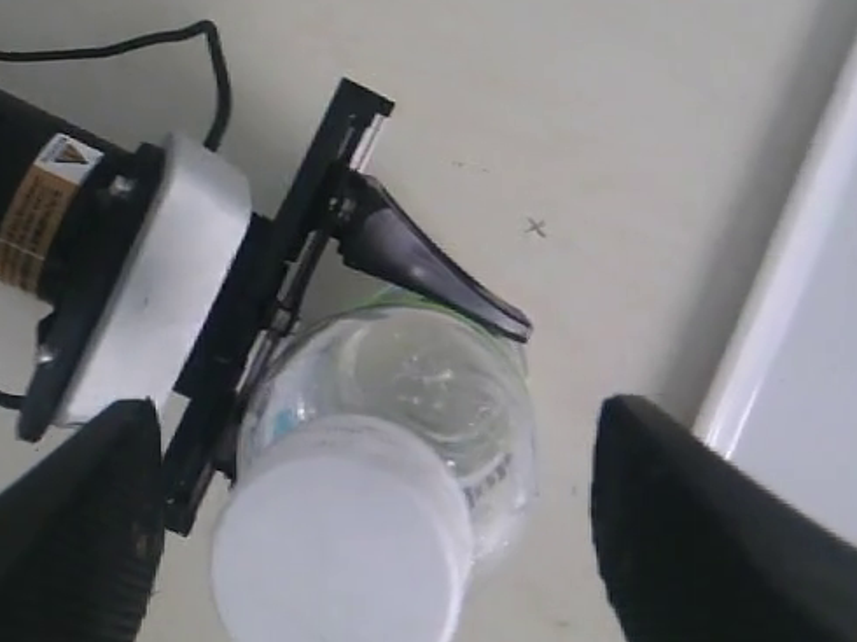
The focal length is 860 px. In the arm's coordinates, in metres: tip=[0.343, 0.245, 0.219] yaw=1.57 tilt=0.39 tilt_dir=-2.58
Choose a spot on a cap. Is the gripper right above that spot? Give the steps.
Cap: pixel (341, 546)
Spot straight below the gripper: (400, 433)
Gap right in the image ≈ -0.006 m
Gap up in the image ≈ -0.014 m
Image right, in the arm's axes = (cos(yaw), sin(yaw)) = (cos(1.57), sin(1.57)) = (0.001, 1.000)
Image up, in the arm's axes = (-sin(yaw), cos(yaw)) = (-1.000, 0.001)
Move = gap right × image right + gap up × image up = -0.006 × (0.001, 1.000) + (-0.014) × (-1.000, 0.001) = (0.014, -0.006) m
Goal = tip + move = (0.343, 0.245) + (0.014, -0.006) = (0.357, 0.239) m
Length of the move = √(0.014² + (-0.006)²) = 0.015 m
Lined up (within 0.02 m)? 0.015 < 0.02, so yes
